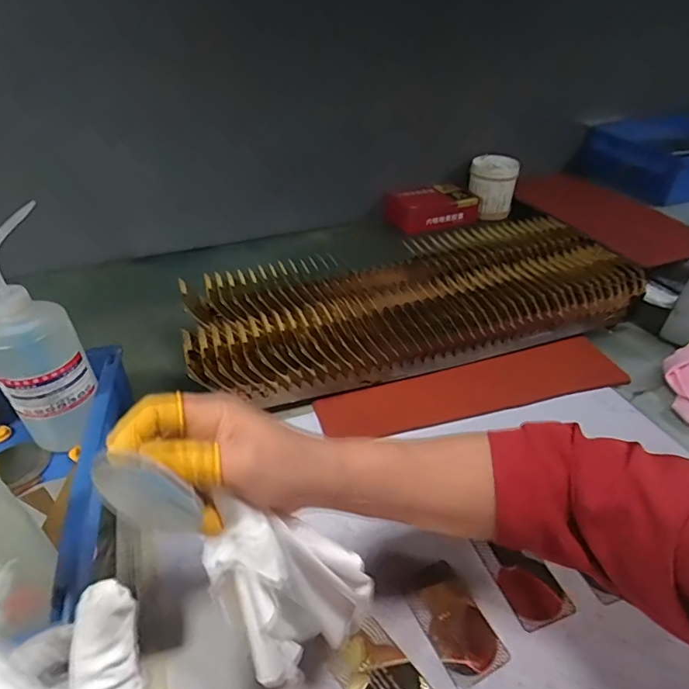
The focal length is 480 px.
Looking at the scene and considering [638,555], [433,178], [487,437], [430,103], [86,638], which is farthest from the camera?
[433,178]

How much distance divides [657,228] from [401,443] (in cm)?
84.8

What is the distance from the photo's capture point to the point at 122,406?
516 millimetres

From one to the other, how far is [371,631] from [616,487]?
0.217 metres

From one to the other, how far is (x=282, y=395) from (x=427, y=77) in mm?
603

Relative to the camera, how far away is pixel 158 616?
0.374 m

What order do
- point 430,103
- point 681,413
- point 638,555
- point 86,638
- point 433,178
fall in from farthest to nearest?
1. point 433,178
2. point 430,103
3. point 681,413
4. point 638,555
5. point 86,638

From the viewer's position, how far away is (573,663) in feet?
1.166

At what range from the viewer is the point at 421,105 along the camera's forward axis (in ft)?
2.975

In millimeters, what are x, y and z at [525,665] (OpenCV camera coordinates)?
(135, 239, 354)

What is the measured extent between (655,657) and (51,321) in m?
0.558

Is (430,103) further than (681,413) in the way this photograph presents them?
Yes

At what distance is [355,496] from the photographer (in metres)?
0.289

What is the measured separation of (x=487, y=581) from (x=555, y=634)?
0.060 metres

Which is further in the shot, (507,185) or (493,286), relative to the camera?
(507,185)

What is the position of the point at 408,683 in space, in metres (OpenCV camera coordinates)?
(0.046, 0.246, 0.345)

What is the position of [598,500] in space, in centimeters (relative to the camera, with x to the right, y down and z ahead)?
(15.3, 9.4, 28.7)

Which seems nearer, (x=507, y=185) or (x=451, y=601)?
(x=451, y=601)

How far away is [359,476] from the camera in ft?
0.934

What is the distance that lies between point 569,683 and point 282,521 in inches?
10.03

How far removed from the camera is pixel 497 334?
0.589 m

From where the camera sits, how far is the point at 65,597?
1.040 feet

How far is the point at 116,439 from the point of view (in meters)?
0.241
